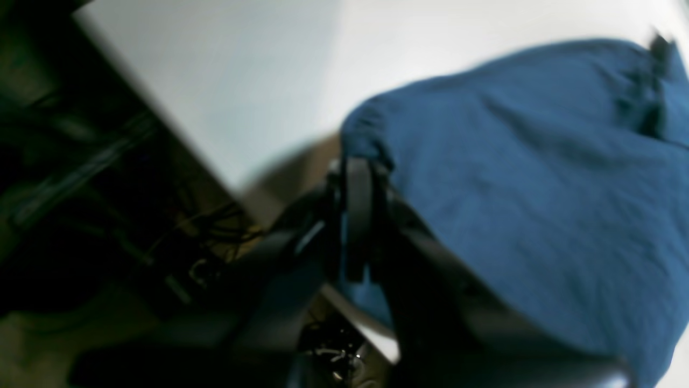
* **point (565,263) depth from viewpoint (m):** 0.219
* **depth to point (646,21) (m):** 0.328
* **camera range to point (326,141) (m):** 0.184
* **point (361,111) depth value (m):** 0.193
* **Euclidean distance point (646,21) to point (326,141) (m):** 0.419
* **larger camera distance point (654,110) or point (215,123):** point (654,110)
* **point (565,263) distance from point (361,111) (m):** 0.189
